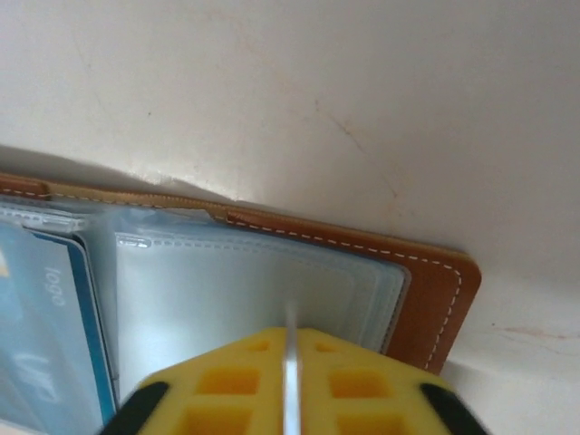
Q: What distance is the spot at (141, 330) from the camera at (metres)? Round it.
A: 0.09 metres
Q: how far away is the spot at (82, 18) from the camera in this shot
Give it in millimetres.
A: 71 millimetres
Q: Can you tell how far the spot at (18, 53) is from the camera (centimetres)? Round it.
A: 8 centimetres
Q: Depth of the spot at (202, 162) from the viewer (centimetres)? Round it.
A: 8 centimetres
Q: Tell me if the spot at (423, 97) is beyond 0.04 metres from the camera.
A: Yes
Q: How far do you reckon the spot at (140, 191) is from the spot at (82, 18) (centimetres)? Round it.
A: 4 centimetres
